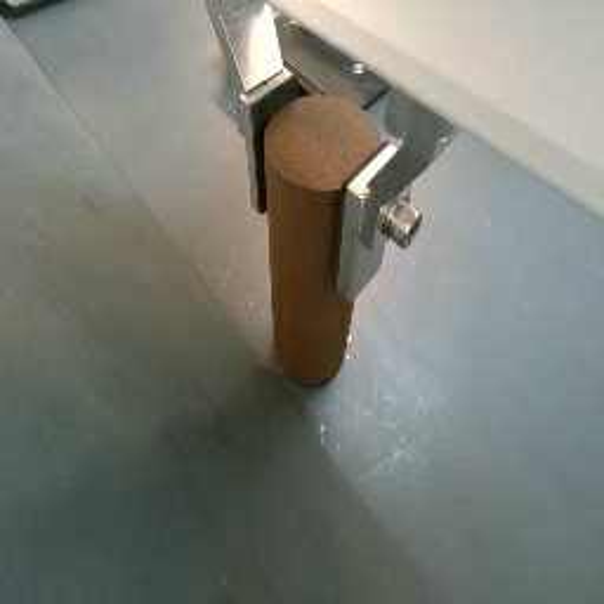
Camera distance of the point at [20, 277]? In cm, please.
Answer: It's roughly 20.7 centimetres from the lens.
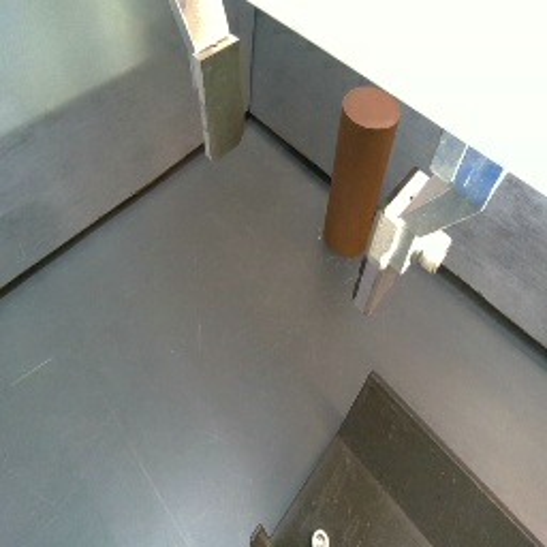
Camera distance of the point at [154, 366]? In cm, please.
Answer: It's roughly 25.4 centimetres from the lens.
